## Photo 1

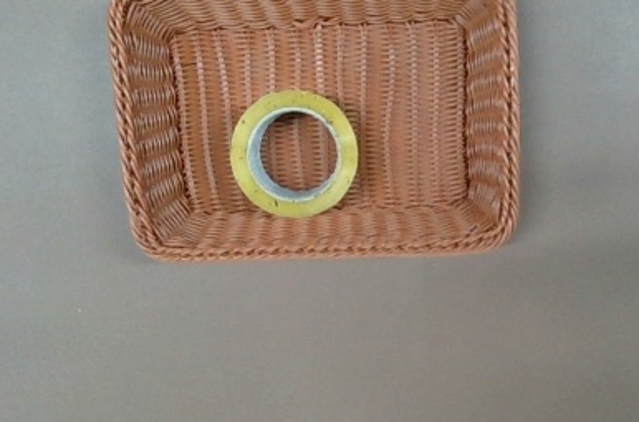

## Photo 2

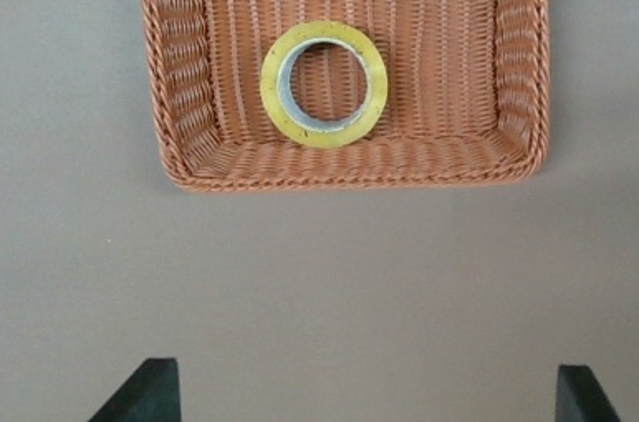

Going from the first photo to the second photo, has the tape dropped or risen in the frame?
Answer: Risen.
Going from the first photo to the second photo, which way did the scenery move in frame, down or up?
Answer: Up.
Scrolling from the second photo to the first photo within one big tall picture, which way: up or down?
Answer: Up.
